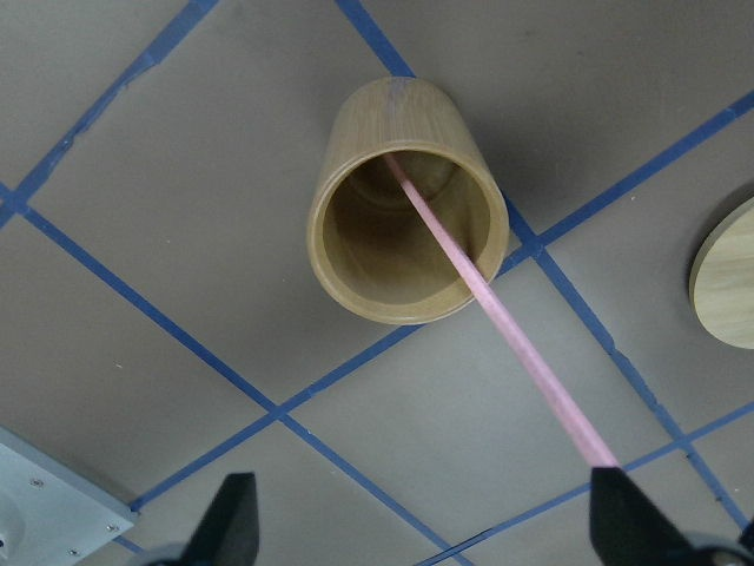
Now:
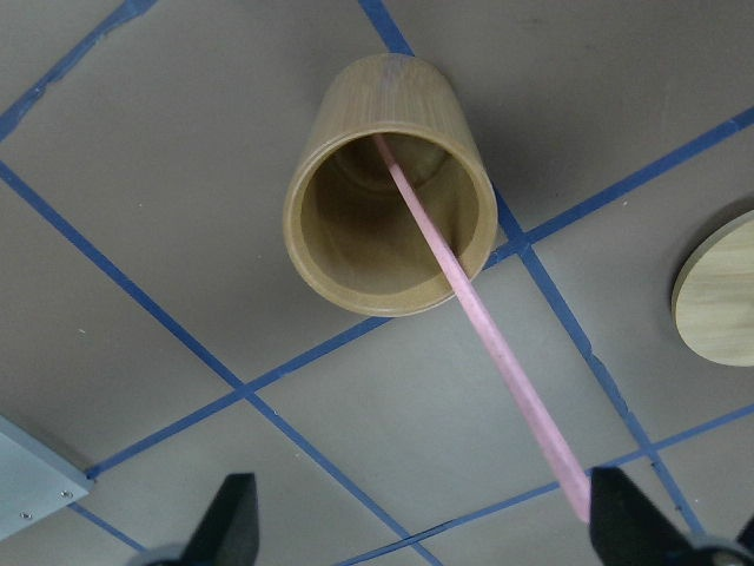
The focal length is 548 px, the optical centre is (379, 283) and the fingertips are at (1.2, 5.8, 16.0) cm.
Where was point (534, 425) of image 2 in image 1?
[561, 414]
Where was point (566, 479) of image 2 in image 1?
[597, 461]
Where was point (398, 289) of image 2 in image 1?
[420, 297]
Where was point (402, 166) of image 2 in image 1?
[413, 182]
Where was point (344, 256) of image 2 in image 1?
[366, 271]
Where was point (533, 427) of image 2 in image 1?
[560, 416]
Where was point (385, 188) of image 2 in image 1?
[399, 203]
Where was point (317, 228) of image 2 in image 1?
[338, 247]
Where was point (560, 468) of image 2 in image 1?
[589, 453]
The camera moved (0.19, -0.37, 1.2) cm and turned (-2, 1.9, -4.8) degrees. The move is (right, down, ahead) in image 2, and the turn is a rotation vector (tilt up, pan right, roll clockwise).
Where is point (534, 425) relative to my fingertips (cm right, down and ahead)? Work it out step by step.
In image 1: (561, 414)
Lens distortion: small, but the point shifts too little to triangulate reliably
Depth ~ 18.0 cm
Right of the camera = (x - centre x) * depth / focal length = (534 - 379) * 18.0 / 548 = 5.1 cm
Down from the camera = (y - centre y) * depth / focal length = (425 - 283) * 18.0 / 548 = 4.7 cm
From the fingertips = (right, down, depth) - fingertips = (5.1, 4.7, 18.0) - (1.2, 5.8, 16.0) = (3.9, -1.1, 2.0) cm
Between the fingers? no
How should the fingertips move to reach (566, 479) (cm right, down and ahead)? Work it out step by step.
In image 1: (597, 461)
Lens distortion: small
Without the rotation = (597, 461) rotated by (2, -1.9, 4.8) degrees = (560, 454)
Parallax in y = 454 - 479 = -25 px
Pixels from centre = 454 - 283 = 171 px
Depth = (focal length * move down - pixels from centre * move ahead) / parallax = (548 * (-0.37) - 171 * 1.2) / (-25) = (-202.76 - 205.2) / (-25) = -407.96 / (-25) = 16.3 cm
Right of the camera = (x - centre x) * depth / focal length = (566 - 379) * 16.3 / 548 = 5.6 cm
Down from the camera = (y - centre y) * depth / focal length = (479 - 283) * 16.3 / 548 = 5.8 cm
From the fingertips = (right, down, depth) - fingertips = (5.6, 5.8, 16.3) - (1.2, 5.8, 16.0) = (4.4, 0.0, 0.3) cm
Between the fingers? maybe
